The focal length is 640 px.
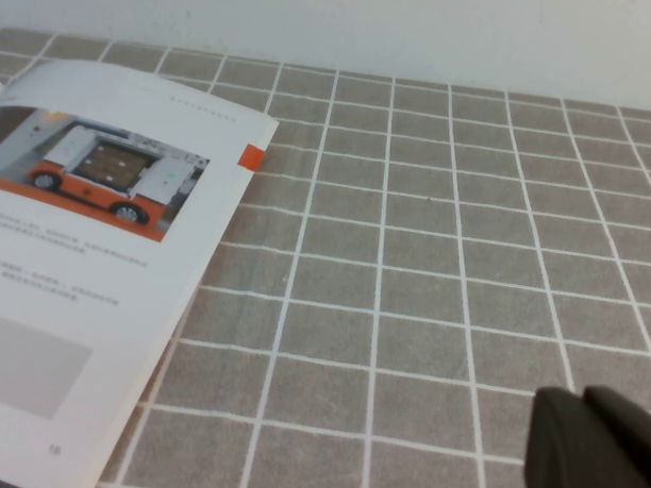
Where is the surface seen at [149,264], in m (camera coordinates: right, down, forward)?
(-0.089, 0.010, 0.323)

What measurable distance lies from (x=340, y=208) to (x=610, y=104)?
299mm

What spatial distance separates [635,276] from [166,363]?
0.274m

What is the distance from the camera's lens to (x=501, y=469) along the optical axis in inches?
10.66

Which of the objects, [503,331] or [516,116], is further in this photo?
[516,116]

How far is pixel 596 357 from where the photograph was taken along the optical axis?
0.328 m

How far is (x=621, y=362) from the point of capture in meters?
0.328

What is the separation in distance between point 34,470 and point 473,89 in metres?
0.453

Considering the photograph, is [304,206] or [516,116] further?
[516,116]

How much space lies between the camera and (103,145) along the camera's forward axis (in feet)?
1.247

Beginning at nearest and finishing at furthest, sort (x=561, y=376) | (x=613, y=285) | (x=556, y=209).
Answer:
(x=561, y=376), (x=613, y=285), (x=556, y=209)

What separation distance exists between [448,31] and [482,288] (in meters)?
0.266

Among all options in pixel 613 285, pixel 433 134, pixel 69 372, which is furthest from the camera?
pixel 433 134

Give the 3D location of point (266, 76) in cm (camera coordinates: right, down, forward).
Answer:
(-5.0, -14.2, 54.6)

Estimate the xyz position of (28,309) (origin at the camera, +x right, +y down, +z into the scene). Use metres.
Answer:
(-0.133, 0.030, 0.287)

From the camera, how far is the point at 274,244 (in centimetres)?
37.3

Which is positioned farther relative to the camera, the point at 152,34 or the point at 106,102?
the point at 152,34

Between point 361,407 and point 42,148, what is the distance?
234 millimetres

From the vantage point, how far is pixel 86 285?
304 mm

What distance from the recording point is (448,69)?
1.825ft

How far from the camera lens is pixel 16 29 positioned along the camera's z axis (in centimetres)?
56.6

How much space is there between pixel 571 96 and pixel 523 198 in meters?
0.174

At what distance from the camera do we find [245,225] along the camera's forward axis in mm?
383
